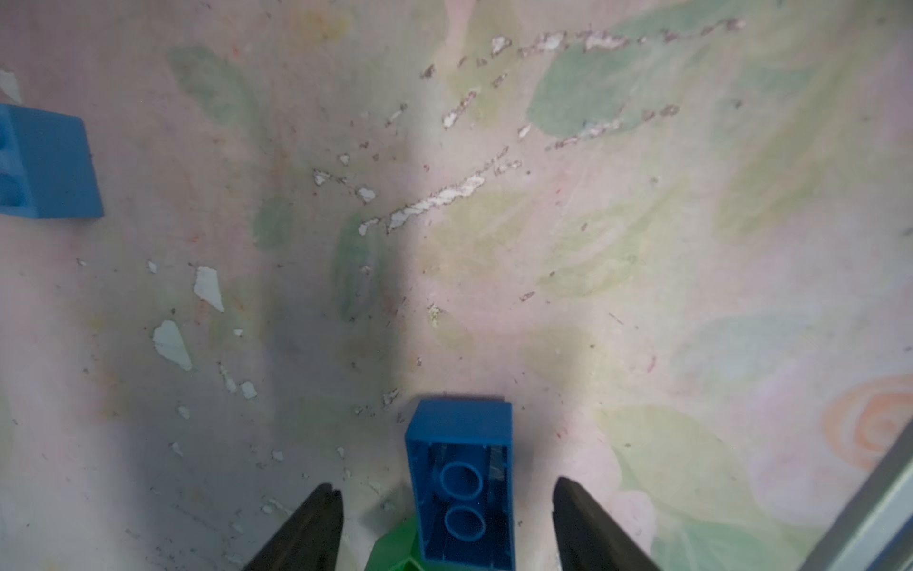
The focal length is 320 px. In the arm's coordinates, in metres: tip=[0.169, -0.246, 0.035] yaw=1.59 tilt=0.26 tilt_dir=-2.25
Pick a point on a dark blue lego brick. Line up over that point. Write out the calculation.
Dark blue lego brick: at (460, 474)
Spot straight below the gripper: (448, 480)
Error right in the picture ≈ 0.003 m
Error up in the picture ≈ -0.001 m
Picture right, in the arm's axes = (cos(yaw), sin(yaw)) = (cos(1.59), sin(1.59)) = (-0.019, 1.000)
Picture up, in the arm's axes = (-sin(yaw), cos(yaw)) = (-1.000, -0.019)
Move = error right × picture right + error up × picture up = 0.003 × (-0.019, 1.000) + (-0.001) × (-1.000, -0.019) = (0.001, 0.003) m
Goal = tip + move = (0.169, -0.246) + (0.001, 0.003) = (0.170, -0.243) m
Distance to move = √(0.001² + 0.003²) = 0.003 m
Lined up to begin with (within 0.02 m)? 0.003 < 0.02, so yes
